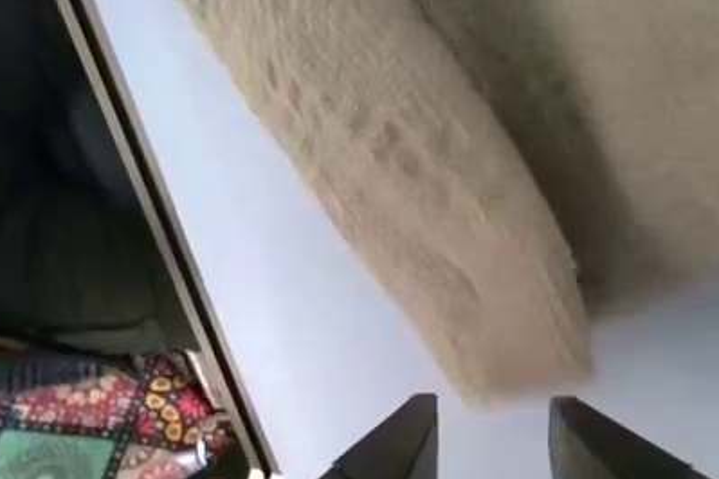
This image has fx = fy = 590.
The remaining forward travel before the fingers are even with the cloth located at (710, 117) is 6 mm.
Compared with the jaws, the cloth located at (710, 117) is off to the right.
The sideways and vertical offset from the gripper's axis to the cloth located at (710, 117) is 35 mm to the right and 53 mm up.
